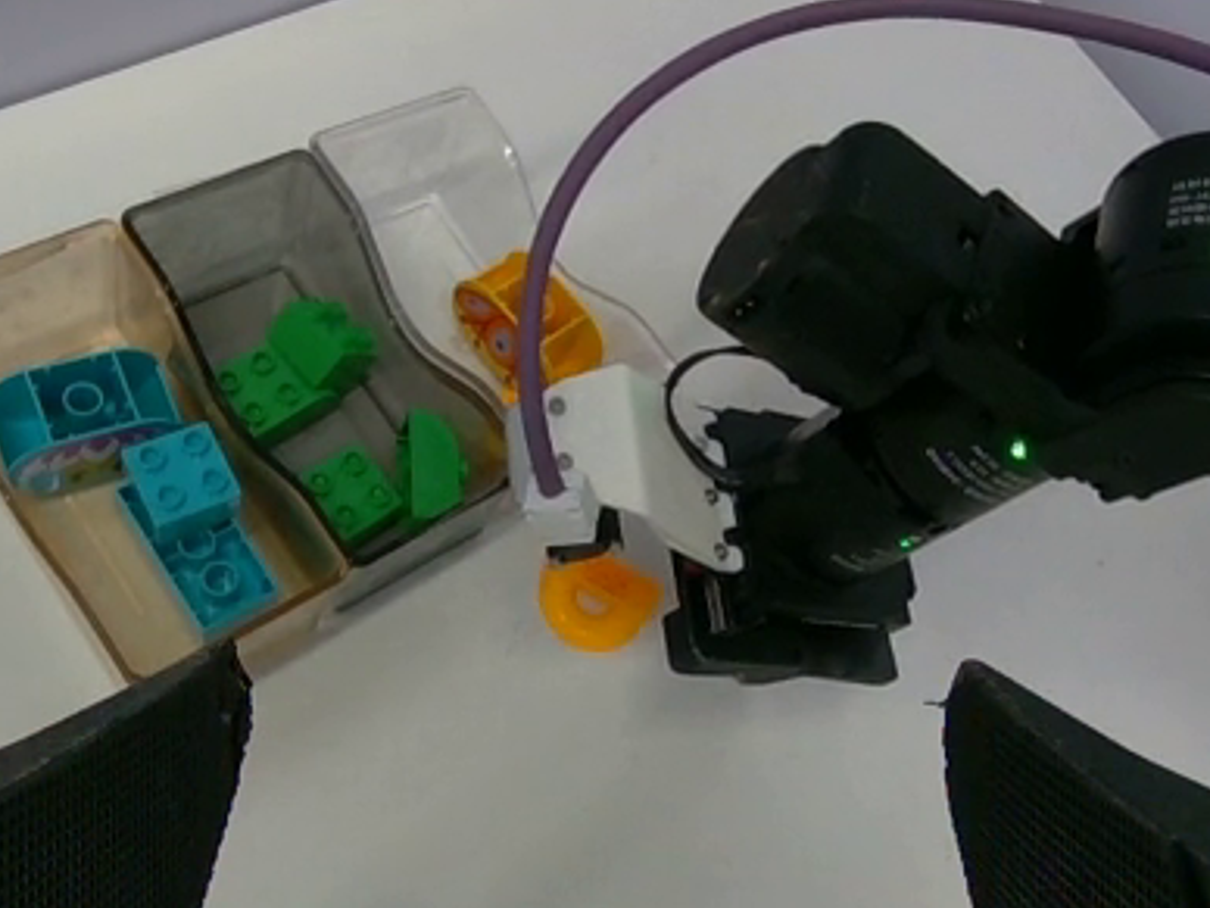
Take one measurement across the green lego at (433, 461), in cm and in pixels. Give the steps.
True span: about 4.3 cm
Opposite edges: (433, 416), (433, 519)
Span in the image = 519 - 416 = 103 px
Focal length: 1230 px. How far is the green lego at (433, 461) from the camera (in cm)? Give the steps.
Depth = focal length * true span / span in the image = 1230 * 4.3 / 103 = 51.3 cm
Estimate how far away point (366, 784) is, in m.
0.457
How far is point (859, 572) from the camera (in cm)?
41.3
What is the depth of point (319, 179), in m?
0.479
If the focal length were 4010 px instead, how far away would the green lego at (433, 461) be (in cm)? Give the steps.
Depth = focal length * true span / span in the image = 4010 * 4.3 / 103 = 167.4 cm
